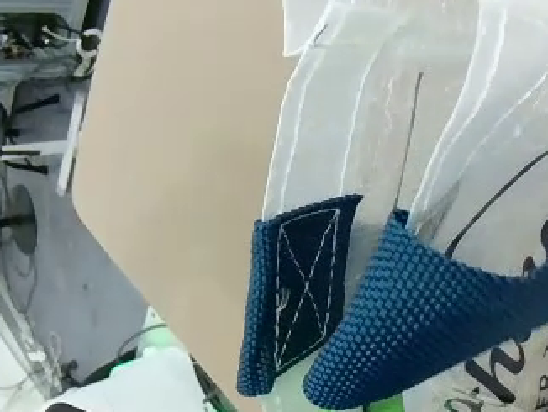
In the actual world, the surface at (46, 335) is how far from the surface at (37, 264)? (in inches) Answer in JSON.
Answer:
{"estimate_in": 15.8}
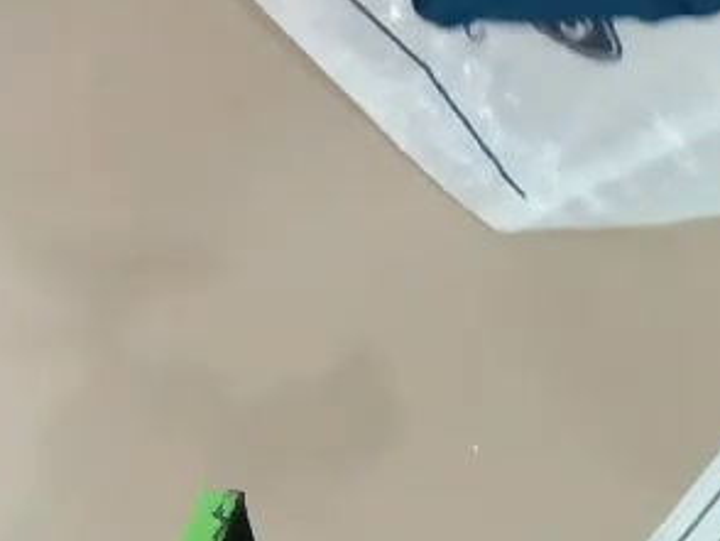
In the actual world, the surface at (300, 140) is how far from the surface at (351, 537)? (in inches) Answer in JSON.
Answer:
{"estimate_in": 7.7}
